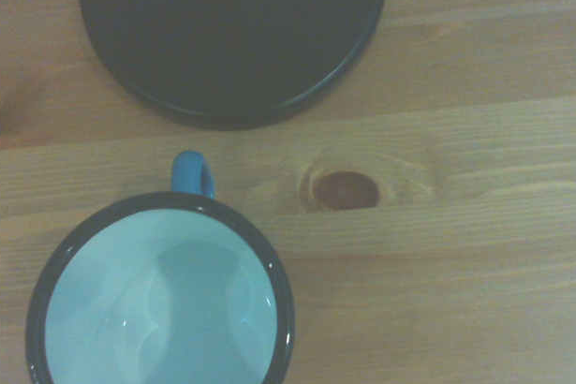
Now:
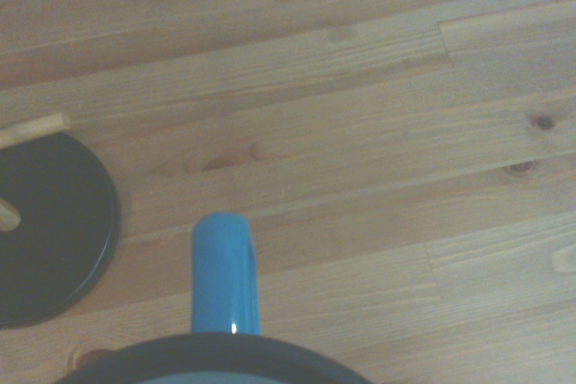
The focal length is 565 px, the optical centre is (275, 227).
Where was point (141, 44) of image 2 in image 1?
out of view
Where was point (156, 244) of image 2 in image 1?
[435, 32]
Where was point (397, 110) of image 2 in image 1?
out of view
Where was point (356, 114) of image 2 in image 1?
out of view
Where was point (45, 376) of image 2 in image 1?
[269, 199]
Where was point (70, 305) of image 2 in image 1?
[310, 104]
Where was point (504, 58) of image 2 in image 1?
out of view
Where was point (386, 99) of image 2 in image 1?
out of view
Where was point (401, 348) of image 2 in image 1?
out of view
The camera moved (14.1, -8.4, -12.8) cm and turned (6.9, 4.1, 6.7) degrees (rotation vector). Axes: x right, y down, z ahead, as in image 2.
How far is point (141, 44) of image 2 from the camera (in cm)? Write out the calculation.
Same point in image 1: out of view, so can't triangulate
Estimated depth ≈ 48.4 cm
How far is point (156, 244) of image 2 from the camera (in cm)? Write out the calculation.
Same point in image 1: (435, 32)
Lens distortion: small
Corrected for the turn = (435, 32) rotated by (-6.9, -4.1, -6.7) degrees = (369, 94)
Parallax in x = 369 - 156 = 213 px
Pixels from centre = 369 - 275 = 94 px
Depth = (focal length * move right - pixels from centre * move ahead) / parallax = (565 * 14.1 - 94 * (-12.8)) / 213 = (7966.5 - (-1203.2)) / 213 = 9169.7 / 213 = 43.1 cm
